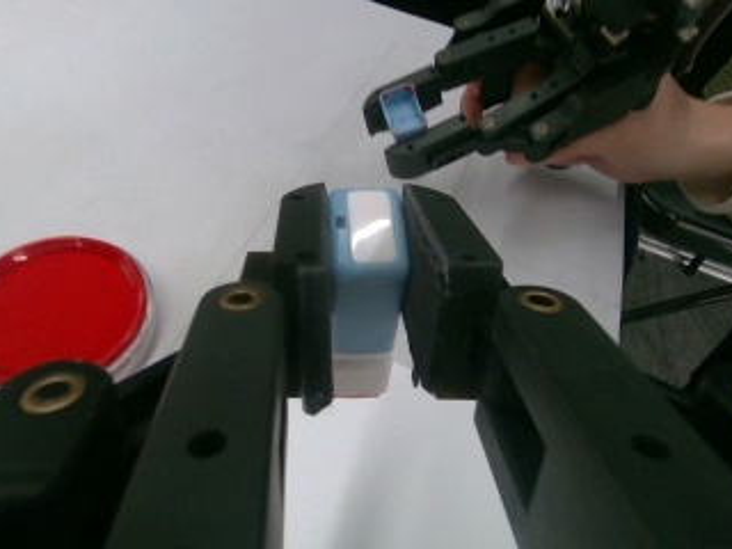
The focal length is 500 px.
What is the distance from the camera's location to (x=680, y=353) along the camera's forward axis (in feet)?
3.868

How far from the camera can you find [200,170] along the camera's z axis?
285 mm

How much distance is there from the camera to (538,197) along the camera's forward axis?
332 mm

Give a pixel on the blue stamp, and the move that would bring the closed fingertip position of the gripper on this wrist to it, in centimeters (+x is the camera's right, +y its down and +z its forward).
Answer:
(367,275), offset (0.3, 0.5, -1.3)

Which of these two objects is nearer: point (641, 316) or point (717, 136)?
point (717, 136)

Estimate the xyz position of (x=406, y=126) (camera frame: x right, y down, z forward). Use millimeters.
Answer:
(18, -68, 230)

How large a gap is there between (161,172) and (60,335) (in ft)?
0.385

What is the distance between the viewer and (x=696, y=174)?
0.985 ft

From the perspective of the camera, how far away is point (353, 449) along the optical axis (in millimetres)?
207

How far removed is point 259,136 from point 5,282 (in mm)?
168

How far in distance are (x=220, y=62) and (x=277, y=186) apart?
13.2 centimetres

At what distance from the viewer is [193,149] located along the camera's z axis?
29.4 cm

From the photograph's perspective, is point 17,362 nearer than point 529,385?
No

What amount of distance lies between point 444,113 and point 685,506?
353 mm

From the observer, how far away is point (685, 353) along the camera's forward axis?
1182 mm

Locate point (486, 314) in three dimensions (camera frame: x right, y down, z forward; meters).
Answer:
(0.019, 0.007, 0.083)

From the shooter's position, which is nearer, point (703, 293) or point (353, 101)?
point (353, 101)

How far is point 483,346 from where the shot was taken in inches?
3.33
